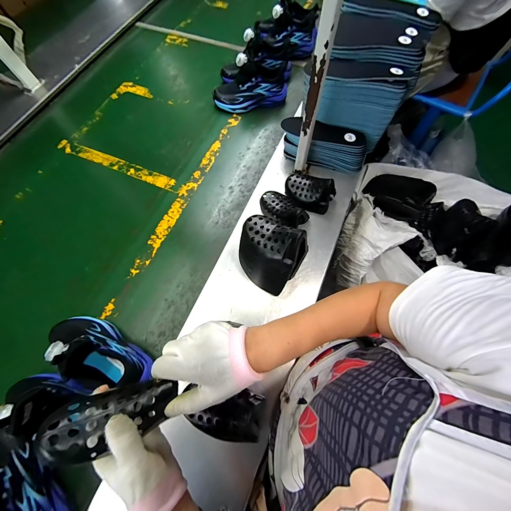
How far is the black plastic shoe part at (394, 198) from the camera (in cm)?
69.4
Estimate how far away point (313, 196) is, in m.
0.54
